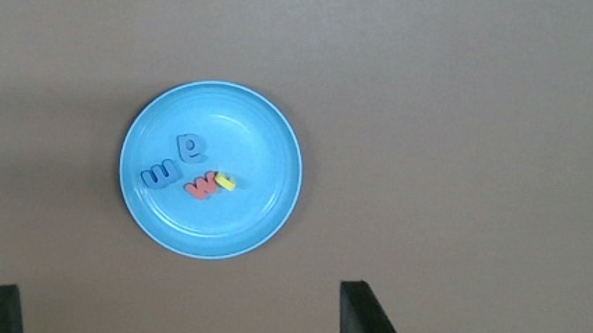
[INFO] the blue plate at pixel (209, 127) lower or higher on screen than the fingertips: higher
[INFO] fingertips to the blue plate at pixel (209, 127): 43.7 cm
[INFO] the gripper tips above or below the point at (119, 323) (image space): above
